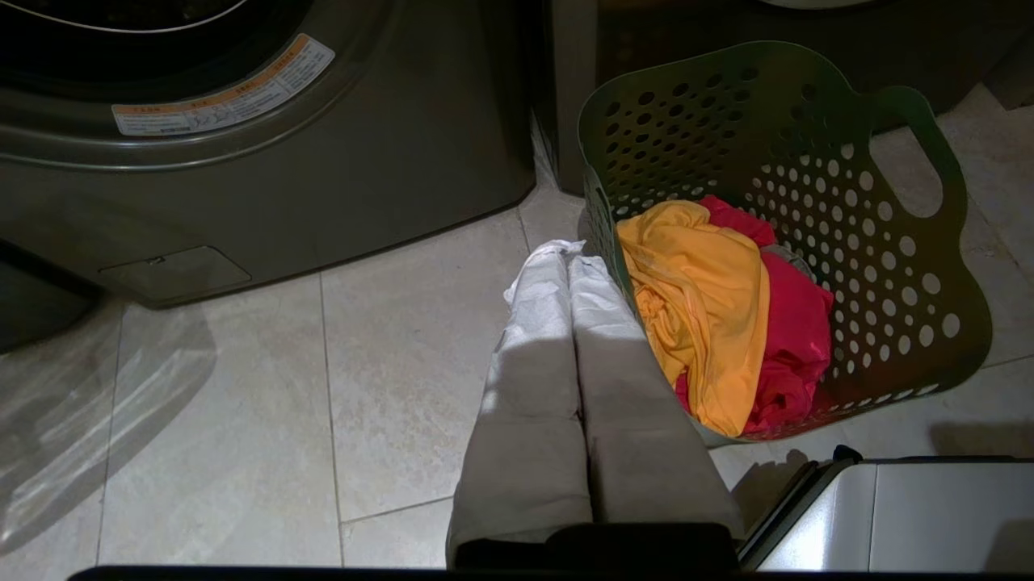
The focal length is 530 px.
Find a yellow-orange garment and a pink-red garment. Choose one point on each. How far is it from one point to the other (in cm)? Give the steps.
Yellow-orange garment: pixel (695, 299), depth ≈ 58.4 cm
Pink-red garment: pixel (791, 338), depth ≈ 60.3 cm
Difference in the image plane ≈ 12.7 cm
Depth difference = 60.3 − 58.4 = 1.9 cm
Distance = √(difference in the image plane² + depth difference²) = √(12.7² + 1.9²) = 12.8 cm
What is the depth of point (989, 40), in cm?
69.0
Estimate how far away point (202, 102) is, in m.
0.553
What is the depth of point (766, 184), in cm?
68.3
